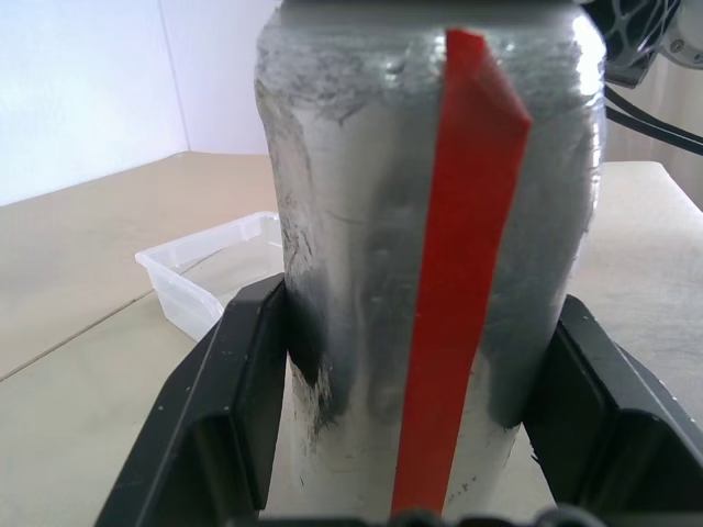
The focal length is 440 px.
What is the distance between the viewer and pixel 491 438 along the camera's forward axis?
7.8 cm

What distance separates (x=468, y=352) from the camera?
0.064 meters

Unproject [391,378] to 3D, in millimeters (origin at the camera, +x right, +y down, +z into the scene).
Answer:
(5, 18, 67)

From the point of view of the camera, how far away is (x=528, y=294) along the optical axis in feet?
0.205

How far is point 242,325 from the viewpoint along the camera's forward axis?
0.073 metres

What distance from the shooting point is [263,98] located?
64 millimetres

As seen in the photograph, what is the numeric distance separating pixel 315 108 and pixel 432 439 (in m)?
0.057

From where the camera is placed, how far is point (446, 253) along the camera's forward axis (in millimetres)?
57

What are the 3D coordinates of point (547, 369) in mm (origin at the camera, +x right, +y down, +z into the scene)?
(32, 18, 73)

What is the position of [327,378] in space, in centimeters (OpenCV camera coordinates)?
(-0.5, 1.9, 7.3)

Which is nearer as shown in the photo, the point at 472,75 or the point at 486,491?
the point at 472,75

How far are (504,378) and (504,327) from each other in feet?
0.036

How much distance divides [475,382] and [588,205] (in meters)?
0.031

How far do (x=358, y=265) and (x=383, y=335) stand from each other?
1.2 cm

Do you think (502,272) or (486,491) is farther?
(486,491)

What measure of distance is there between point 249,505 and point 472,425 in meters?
0.039

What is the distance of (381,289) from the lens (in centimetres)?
6.1

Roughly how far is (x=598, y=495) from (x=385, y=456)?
3.4cm

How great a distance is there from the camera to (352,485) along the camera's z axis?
8.2 centimetres

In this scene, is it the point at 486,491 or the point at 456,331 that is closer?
the point at 456,331

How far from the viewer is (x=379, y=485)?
0.079 metres
